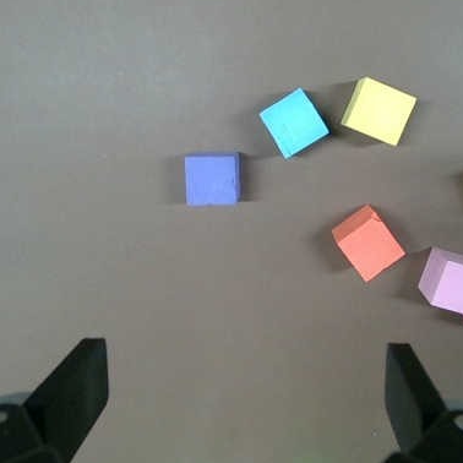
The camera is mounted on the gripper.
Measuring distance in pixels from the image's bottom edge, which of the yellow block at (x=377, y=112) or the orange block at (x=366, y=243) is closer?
The orange block.
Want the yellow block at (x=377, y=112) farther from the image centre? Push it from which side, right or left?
Left.
